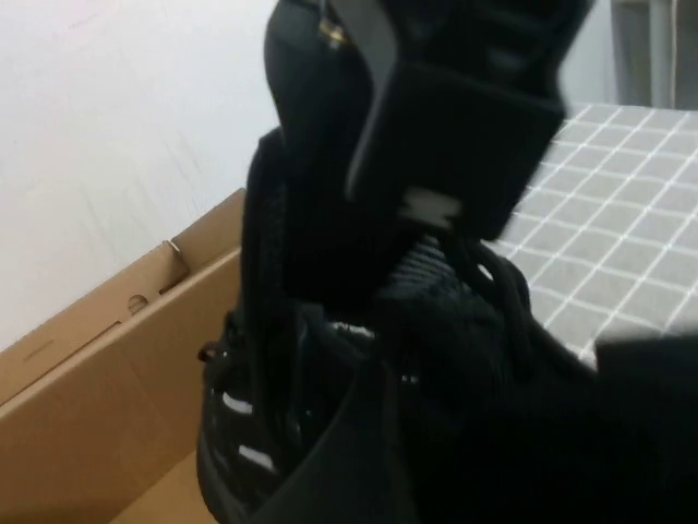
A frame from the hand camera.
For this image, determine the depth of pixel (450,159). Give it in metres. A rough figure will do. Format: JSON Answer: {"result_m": 0.09}
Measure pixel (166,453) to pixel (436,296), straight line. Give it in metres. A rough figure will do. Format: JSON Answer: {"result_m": 0.40}
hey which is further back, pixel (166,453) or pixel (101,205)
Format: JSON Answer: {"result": "pixel (101,205)"}
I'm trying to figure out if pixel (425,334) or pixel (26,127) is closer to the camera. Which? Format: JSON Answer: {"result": "pixel (425,334)"}
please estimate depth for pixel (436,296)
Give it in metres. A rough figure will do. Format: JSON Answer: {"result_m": 0.16}
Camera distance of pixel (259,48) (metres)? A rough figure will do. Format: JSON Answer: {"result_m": 0.72}
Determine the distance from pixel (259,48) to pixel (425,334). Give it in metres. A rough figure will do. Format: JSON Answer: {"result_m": 0.63}
